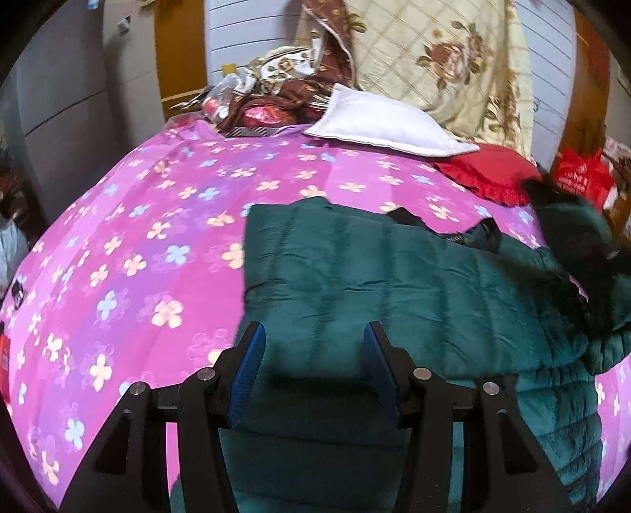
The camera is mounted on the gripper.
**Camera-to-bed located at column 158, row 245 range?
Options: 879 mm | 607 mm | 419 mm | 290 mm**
290 mm

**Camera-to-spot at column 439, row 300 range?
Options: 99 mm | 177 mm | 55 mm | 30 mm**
177 mm

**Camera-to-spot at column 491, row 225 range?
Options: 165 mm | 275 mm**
275 mm

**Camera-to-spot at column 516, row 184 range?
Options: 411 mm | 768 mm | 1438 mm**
411 mm

